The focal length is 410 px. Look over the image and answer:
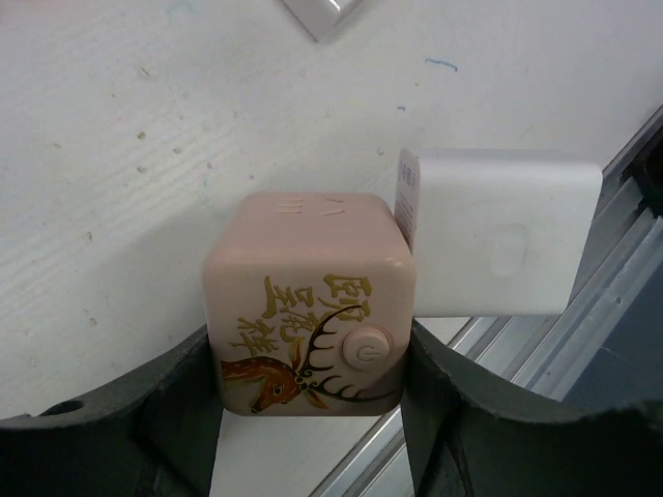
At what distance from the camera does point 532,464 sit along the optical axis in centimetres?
5.2

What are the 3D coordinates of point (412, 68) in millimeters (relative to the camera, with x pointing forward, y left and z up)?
(239, -44, 109)

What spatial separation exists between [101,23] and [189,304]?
0.130 meters

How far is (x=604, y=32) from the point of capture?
1.022 feet

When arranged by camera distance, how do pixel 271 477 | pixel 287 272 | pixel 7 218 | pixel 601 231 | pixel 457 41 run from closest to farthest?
pixel 287 272 → pixel 7 218 → pixel 271 477 → pixel 457 41 → pixel 601 231

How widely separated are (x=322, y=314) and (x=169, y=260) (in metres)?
0.107

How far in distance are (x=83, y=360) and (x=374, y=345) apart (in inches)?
5.23

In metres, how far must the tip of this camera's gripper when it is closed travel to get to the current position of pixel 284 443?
0.089

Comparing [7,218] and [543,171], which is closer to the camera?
[543,171]

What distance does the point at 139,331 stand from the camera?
17.6 cm

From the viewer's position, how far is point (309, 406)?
116 mm

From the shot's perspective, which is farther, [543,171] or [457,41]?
[457,41]

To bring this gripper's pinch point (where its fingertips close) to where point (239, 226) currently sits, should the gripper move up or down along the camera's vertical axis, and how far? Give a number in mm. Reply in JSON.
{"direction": "up", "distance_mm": 32}

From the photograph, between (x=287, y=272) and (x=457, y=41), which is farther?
(x=457, y=41)

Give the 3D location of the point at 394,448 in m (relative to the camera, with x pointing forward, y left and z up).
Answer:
(0.220, -0.031, -0.108)

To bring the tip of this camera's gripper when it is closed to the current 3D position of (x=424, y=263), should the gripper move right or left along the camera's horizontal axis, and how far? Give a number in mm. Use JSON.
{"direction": "right", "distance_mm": 34}

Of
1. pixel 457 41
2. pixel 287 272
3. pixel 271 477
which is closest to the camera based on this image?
pixel 287 272

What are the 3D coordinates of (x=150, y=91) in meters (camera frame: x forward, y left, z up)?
(0.182, 0.085, 0.073)

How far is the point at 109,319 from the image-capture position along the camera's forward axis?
0.563 feet

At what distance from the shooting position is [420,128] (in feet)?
0.786

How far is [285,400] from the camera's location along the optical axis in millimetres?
114

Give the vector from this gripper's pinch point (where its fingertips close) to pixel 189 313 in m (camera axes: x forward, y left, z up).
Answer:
(0.036, 0.060, -0.004)

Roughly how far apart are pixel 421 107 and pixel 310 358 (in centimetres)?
18.4

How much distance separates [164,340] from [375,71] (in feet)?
0.591

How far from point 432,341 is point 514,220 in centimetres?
4.3

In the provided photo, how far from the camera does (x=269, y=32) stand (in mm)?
205

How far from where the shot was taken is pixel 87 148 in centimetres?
17.1
